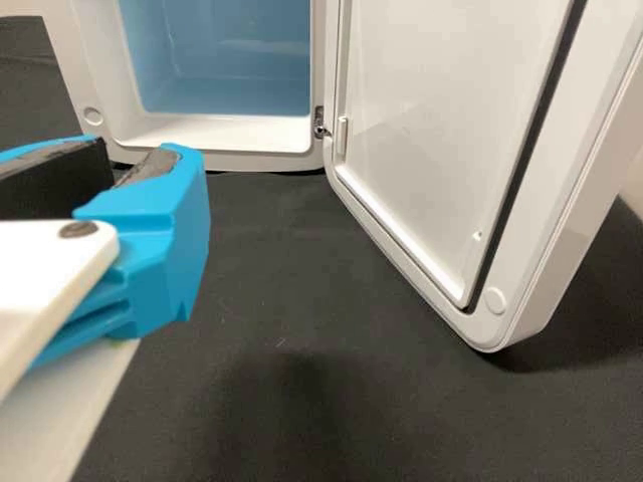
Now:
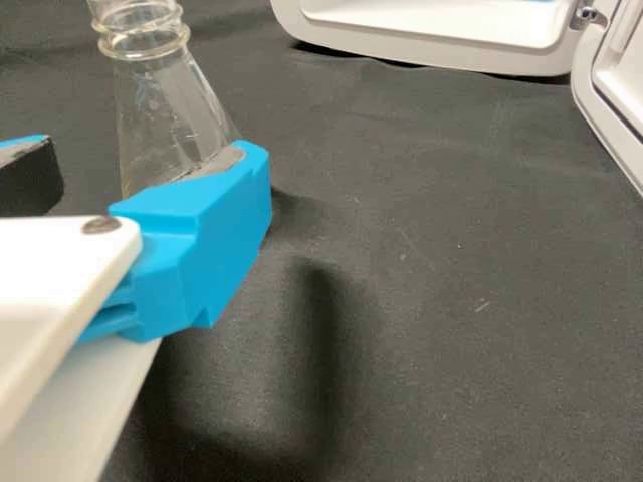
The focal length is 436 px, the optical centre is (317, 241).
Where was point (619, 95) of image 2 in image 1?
[350, 181]
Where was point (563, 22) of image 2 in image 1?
[310, 135]
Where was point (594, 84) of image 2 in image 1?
[336, 175]
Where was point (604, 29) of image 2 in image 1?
[332, 139]
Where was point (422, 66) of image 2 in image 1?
[224, 172]
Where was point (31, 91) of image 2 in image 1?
out of view
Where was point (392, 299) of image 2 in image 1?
[217, 354]
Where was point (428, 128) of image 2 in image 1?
[233, 219]
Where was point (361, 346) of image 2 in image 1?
[196, 395]
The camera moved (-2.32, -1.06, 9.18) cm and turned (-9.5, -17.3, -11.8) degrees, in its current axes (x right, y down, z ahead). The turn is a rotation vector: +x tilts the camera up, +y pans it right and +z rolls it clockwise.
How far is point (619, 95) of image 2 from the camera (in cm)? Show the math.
Match in image 1: (350, 181)
Lens distortion: small
Without the rotation = (350, 181) rotated by (9.5, 17.3, 11.8) degrees = (515, 121)
Disparity in x = 515 - 619 = -104 px
Pixels from centre = 515 - 317 = 198 px
Depth = (focal length * move right - pixels from centre * move ahead) / disparity = (436 * (-2.32) - 198 * 9.18) / (-104) = (-1011.52 - 1817.64) / (-104) = -2829.16 / (-104) = 27.2 cm
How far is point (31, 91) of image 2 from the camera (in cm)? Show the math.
Match in image 1: out of view, so can't triangulate
Estimated depth ~ 39.7 cm
